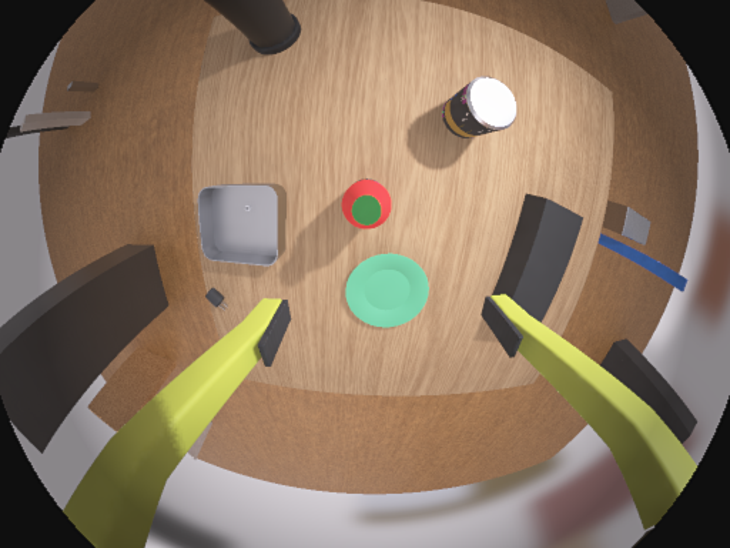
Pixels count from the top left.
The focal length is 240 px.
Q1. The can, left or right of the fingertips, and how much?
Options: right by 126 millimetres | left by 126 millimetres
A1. right by 126 millimetres

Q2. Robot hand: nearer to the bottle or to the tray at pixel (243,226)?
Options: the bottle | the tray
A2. the bottle

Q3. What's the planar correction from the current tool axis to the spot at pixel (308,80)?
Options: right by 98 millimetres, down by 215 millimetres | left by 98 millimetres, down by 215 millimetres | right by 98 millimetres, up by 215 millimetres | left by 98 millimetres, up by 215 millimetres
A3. left by 98 millimetres, up by 215 millimetres

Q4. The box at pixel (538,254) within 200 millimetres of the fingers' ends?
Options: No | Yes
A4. No

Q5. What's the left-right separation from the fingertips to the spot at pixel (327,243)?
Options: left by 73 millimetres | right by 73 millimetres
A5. left by 73 millimetres

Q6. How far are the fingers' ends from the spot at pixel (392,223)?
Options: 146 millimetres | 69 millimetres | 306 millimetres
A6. 306 millimetres

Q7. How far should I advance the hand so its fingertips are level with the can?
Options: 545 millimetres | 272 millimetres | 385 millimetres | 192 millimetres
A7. 192 millimetres

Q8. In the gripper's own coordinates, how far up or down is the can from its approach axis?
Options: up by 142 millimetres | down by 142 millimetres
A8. up by 142 millimetres

